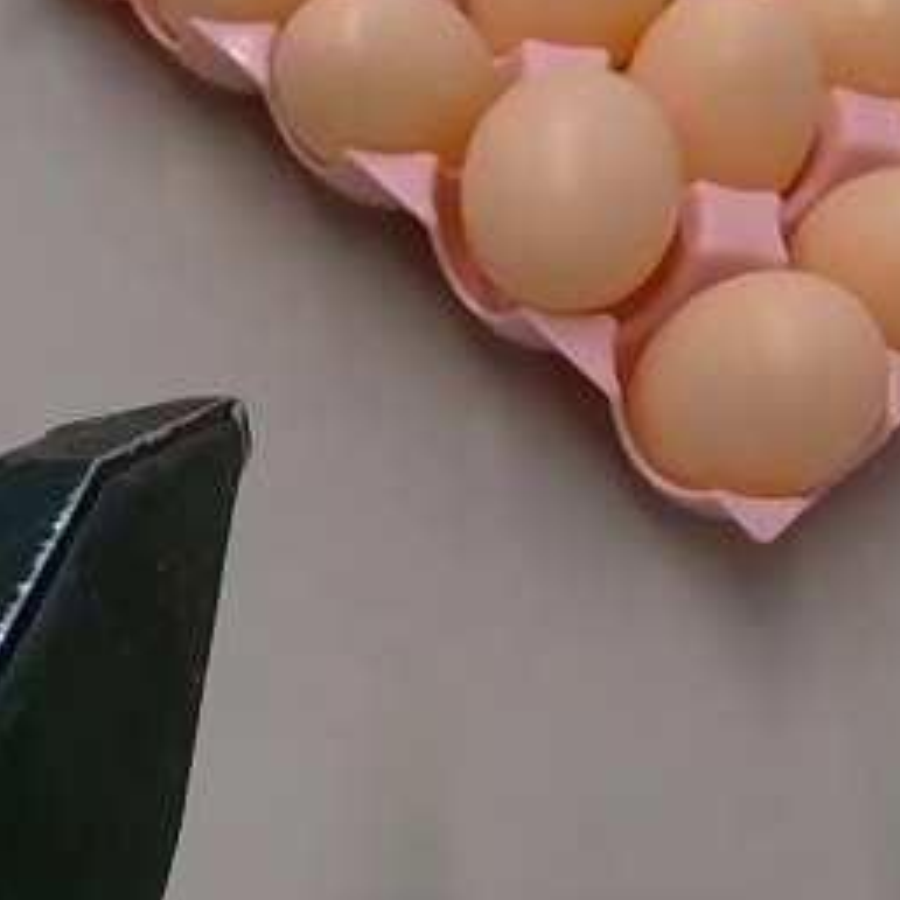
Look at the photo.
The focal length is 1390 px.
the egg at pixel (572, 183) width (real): 4 centimetres.
